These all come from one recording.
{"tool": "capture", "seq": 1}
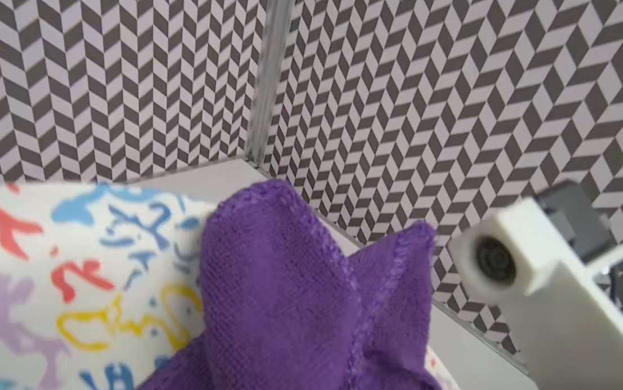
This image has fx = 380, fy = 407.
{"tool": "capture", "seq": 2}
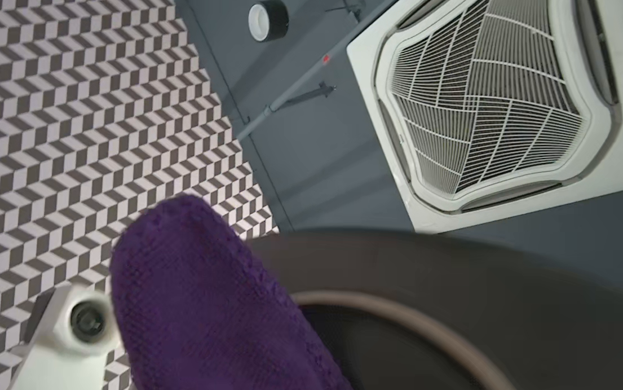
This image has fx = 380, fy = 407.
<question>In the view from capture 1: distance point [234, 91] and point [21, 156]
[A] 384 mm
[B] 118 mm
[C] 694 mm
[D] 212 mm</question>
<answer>A</answer>
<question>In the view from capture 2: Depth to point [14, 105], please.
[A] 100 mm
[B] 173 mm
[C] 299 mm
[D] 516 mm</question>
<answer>D</answer>
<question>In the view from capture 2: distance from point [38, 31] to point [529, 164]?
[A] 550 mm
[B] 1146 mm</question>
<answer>B</answer>
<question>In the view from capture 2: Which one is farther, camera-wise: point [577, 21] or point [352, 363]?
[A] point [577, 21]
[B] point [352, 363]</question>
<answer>A</answer>
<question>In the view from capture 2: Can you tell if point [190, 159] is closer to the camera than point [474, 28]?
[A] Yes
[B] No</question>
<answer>A</answer>
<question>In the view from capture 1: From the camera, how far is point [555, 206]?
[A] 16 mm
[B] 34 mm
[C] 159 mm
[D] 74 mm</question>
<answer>C</answer>
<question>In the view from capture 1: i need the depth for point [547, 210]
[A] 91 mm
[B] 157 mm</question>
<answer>B</answer>
